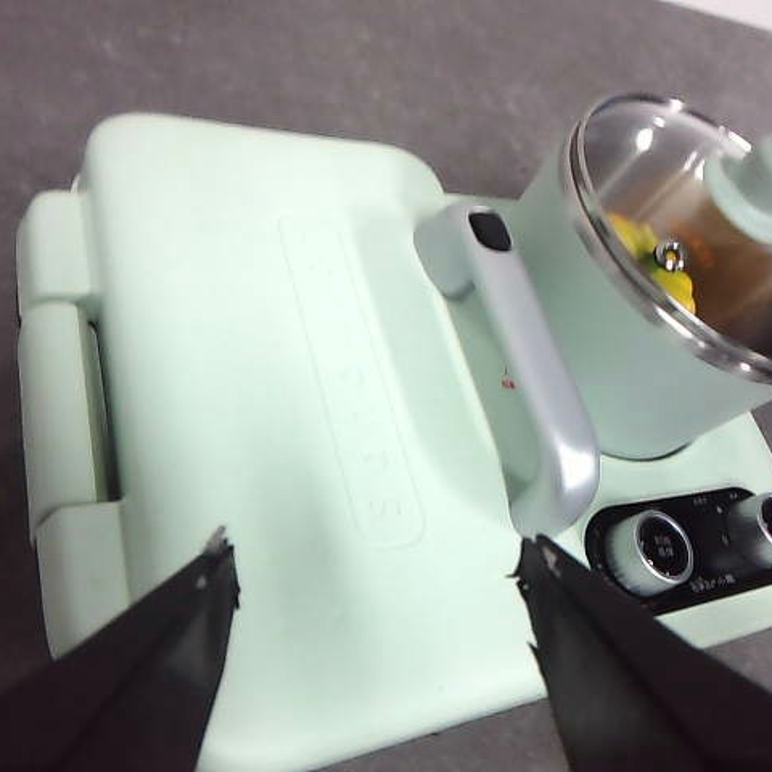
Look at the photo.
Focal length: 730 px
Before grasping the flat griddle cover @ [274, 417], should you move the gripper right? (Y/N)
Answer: N
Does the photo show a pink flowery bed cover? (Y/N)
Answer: N
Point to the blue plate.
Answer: not in frame
